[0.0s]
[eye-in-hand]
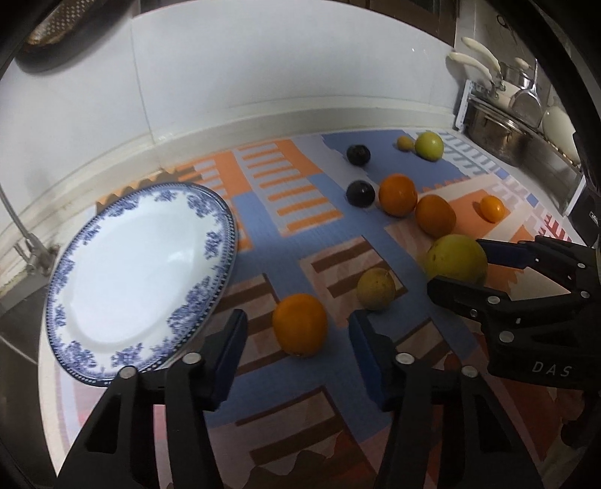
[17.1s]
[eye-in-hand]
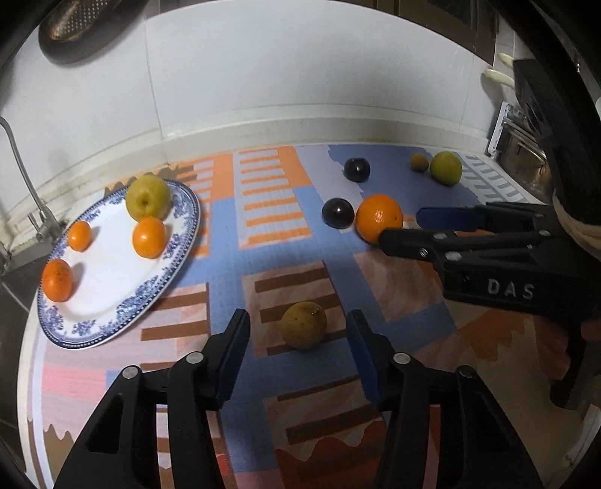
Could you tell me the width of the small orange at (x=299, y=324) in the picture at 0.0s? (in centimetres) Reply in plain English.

The small orange at (x=299, y=324) in the picture at 0.0s is approximately 3.0 centimetres in width.

